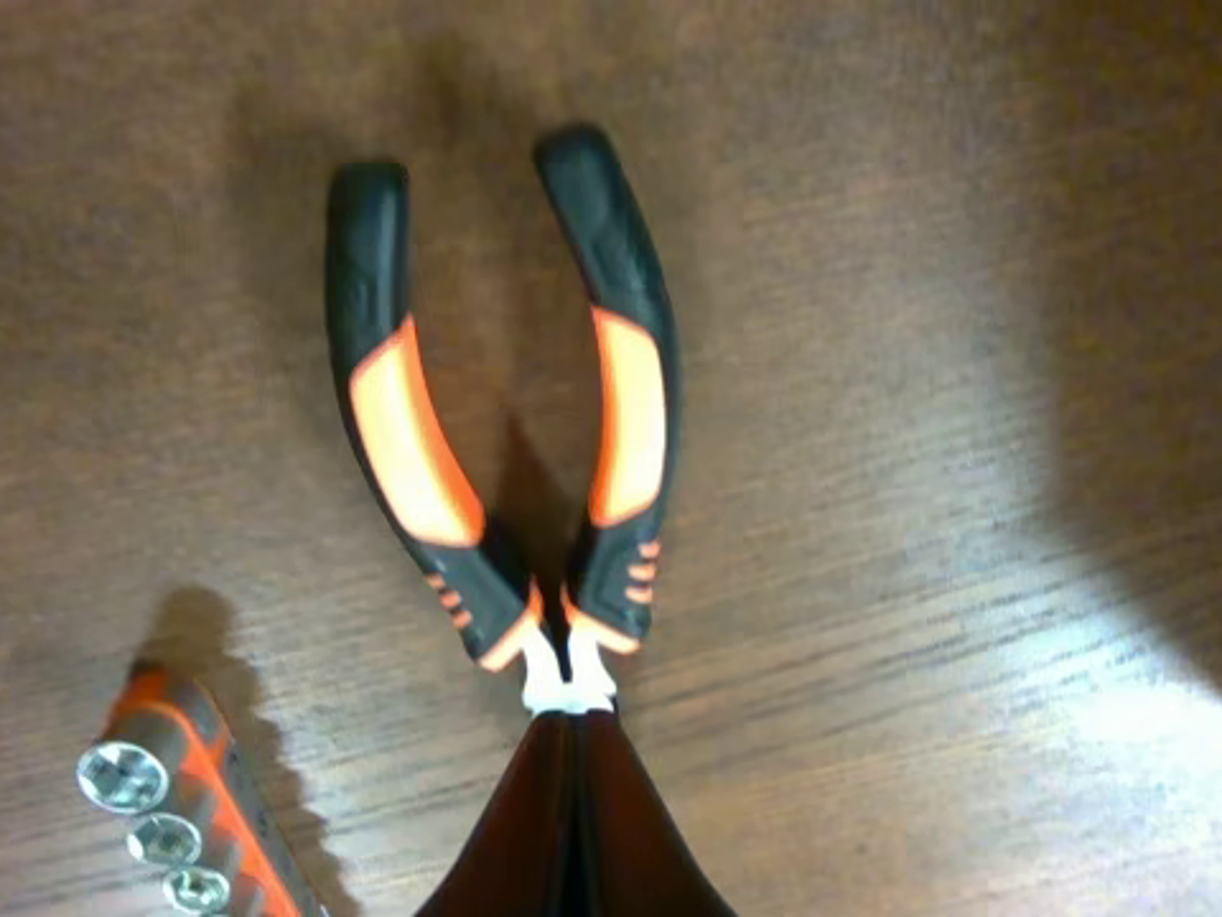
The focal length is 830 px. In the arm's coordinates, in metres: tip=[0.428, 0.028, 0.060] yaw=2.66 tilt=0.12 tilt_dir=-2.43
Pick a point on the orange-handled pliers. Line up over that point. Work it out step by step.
Orange-handled pliers: pixel (454, 536)
Spot straight below the gripper: (561, 512)
Gap right in the image ≈ -0.019 m
Gap up in the image ≈ 0.002 m
Image right, in the arm's axes = (cos(yaw), sin(yaw)) = (cos(2.66), sin(2.66)) = (-0.886, 0.463)
Image up, in the arm's axes = (-sin(yaw), cos(yaw)) = (-0.463, -0.886)
Move = gap right × image right + gap up × image up = -0.019 × (-0.886, 0.463) + 0.002 × (-0.463, -0.886) = (0.016, -0.011) m
Goal = tip + move = (0.428, 0.028) + (0.016, -0.011) = (0.444, 0.017) m
Length of the move = √(0.016² + (-0.011)²) = 0.019 m
Lined up to begin with (within 0.02 m)? 0.019 < 0.02, so yes
